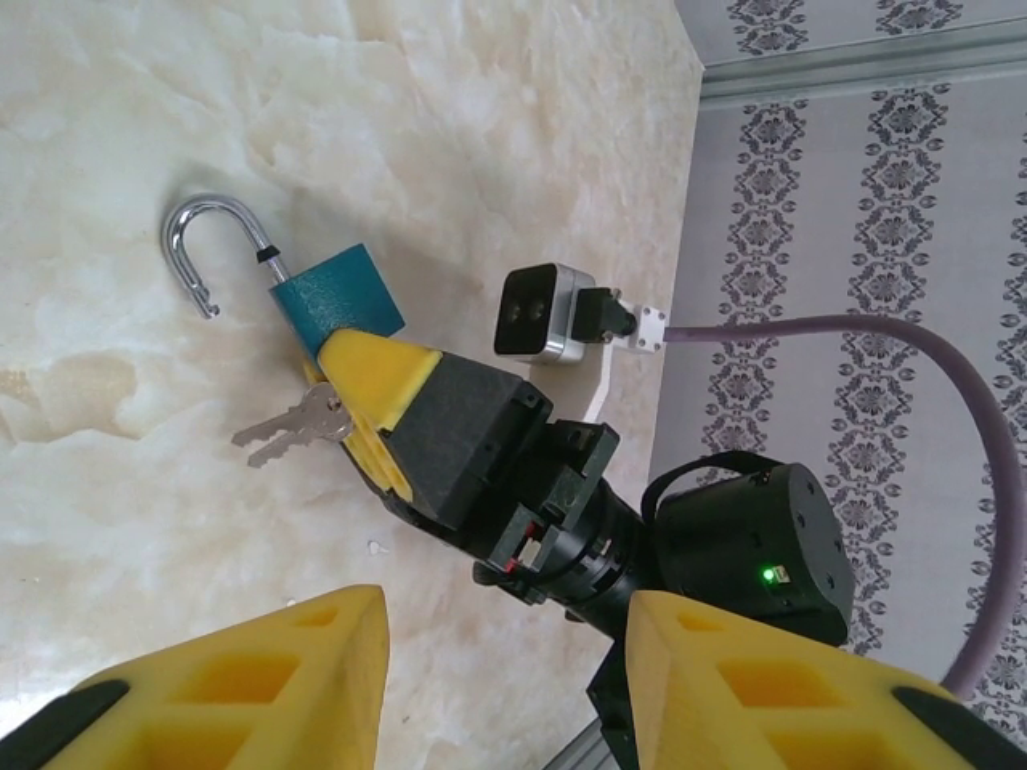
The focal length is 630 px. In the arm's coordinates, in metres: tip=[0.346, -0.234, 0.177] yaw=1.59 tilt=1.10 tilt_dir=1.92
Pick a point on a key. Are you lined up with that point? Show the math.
Key: pixel (318, 416)
Going straight down, the gripper lands: left of the picture
Offset right in the picture ~ 0.100 m
Offset up in the picture ~ -0.001 m
Picture right, in the arm's axes = (cos(yaw), sin(yaw)) = (cos(1.59), sin(1.59)) = (-0.019, 1.000)
Picture up, in the arm's axes = (-sin(yaw), cos(yaw)) = (-1.000, -0.019)
Move = offset right * picture right + offset up * picture up = 0.100 * (-0.019, 1.000) + (-0.001) * (-1.000, -0.019) = (-0.001, 0.100) m
Goal = tip + move = (0.346, -0.234) + (-0.001, 0.100) = (0.345, -0.134) m
Length of the move = sqrt((-0.001)**2 + 0.100**2) = 0.100 m
Lined up (within 0.02 m)? 0.100 >= 0.02, so no
